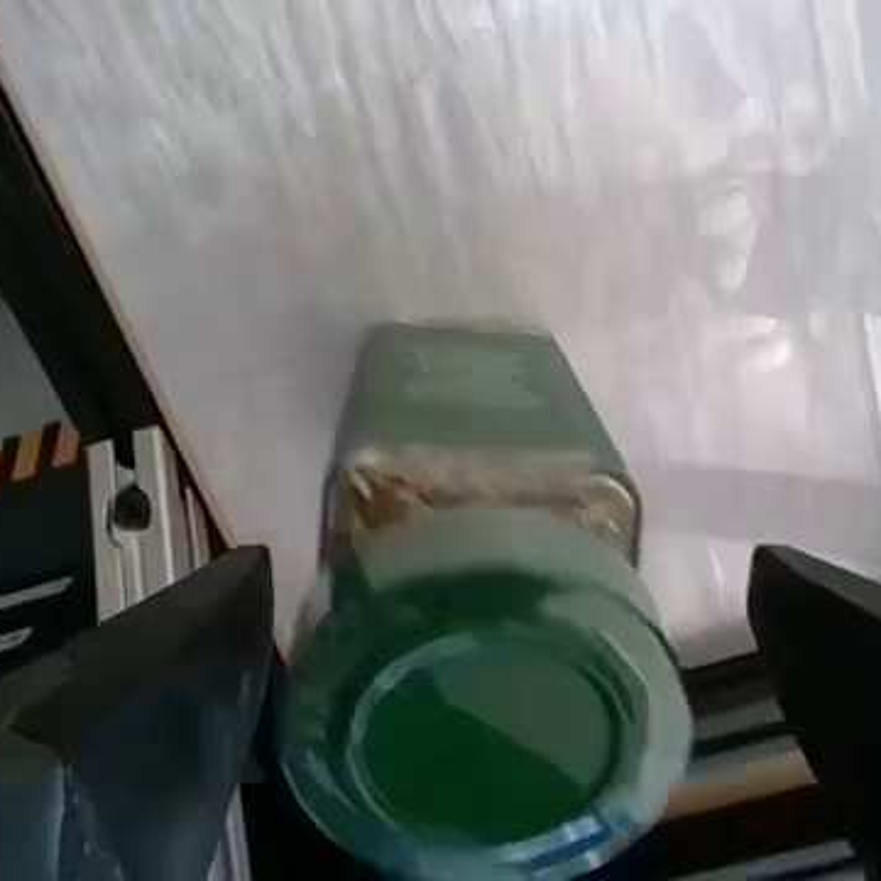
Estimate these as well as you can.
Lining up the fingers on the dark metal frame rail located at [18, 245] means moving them 10.3 centimeters to the left and 3.6 centimeters up.
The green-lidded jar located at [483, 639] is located 2.9 centimeters from the end effector's fingertips.
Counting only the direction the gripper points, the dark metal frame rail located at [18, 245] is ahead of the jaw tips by 8.2 centimeters.
